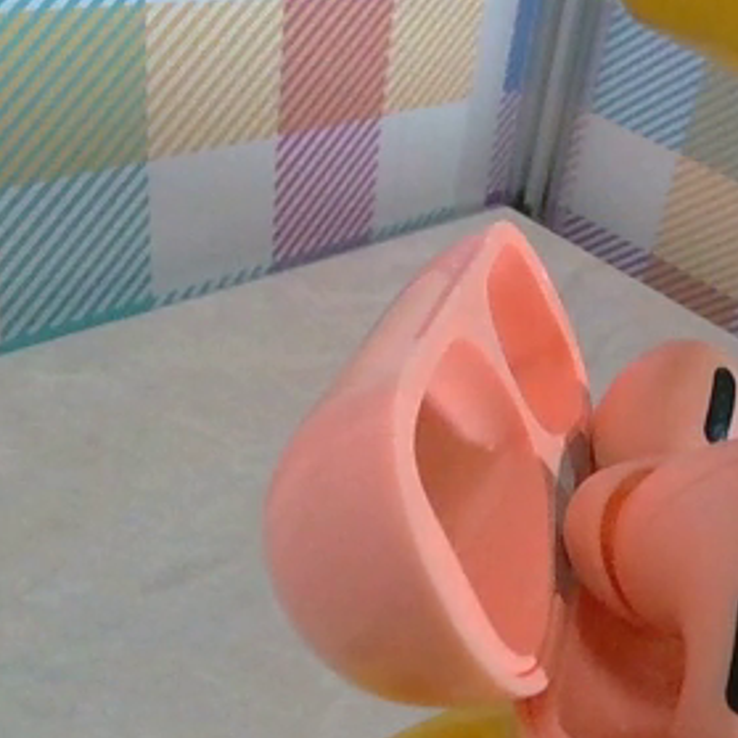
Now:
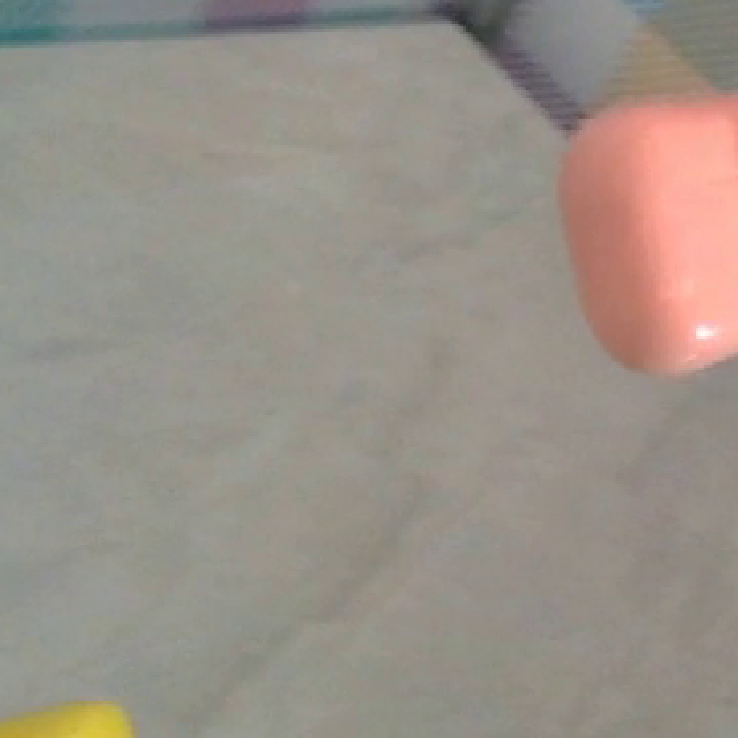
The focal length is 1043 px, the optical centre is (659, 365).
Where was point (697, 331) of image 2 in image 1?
moved
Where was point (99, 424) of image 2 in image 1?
[218, 636]
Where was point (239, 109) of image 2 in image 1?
[316, 328]
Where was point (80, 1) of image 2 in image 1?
[163, 270]
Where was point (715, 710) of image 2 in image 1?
out of view
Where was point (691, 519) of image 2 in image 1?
out of view
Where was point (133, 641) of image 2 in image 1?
out of view
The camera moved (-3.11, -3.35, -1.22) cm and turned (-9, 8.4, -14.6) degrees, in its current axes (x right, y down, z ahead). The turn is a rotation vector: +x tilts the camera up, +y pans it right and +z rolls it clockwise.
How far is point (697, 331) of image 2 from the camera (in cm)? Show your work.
In image 1: it moved, so can't triangulate
Depth ≈ 16.3 cm
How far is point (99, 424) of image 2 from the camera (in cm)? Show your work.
In image 1: (218, 636)
Lens distortion: small
With the camera's turn undone = (218, 636) rotated by (9, -8.4, 14.6) degrees = (-1, 337)
Parallax in x = -1 - 99 = -100 px
Pixels from centre = -1 - 659 = -660 px
Depth = (focal length * move right - pixels from centre * move ahead) / parallax = (1043 * (-3.11) - (-660) * (-1.22)) / (-100) = (-3243.73 - 805.2) / (-100) = -4048.93 / (-100) = 40.5 cm
